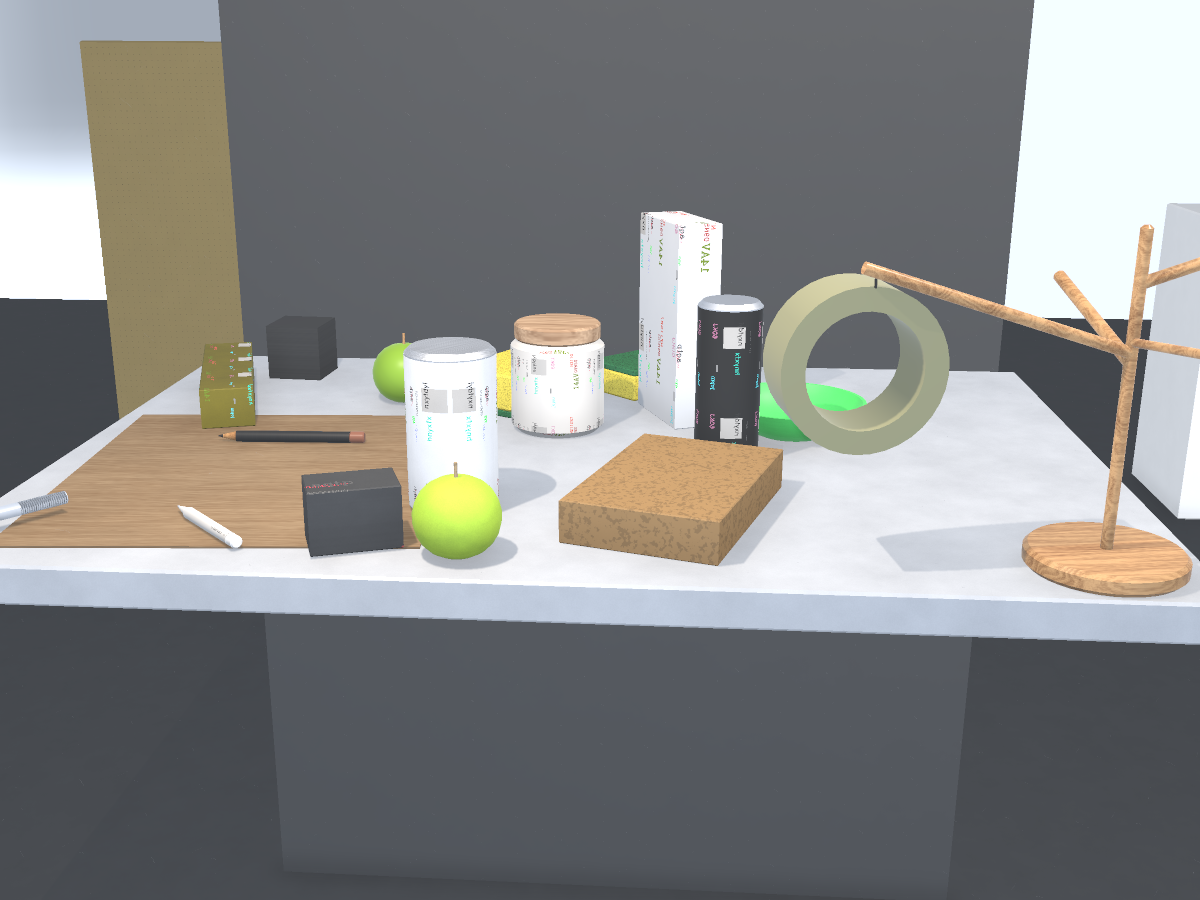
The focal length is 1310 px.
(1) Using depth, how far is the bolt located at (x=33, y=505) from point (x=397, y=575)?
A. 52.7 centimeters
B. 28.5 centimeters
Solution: B.
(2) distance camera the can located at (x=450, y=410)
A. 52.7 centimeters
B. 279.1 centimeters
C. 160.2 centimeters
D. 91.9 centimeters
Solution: D.
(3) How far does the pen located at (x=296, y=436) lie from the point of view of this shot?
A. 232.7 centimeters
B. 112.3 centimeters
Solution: B.
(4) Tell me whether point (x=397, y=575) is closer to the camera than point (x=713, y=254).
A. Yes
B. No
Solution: A.
